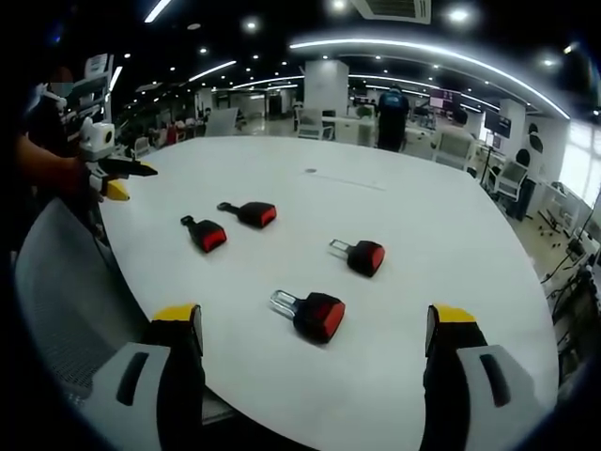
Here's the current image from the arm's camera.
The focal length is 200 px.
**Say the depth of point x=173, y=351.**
Approx. 5.5 centimeters.

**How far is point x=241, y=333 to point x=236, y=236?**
Approx. 19.7 centimeters.

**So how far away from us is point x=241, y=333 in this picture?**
Approx. 19.9 centimeters.

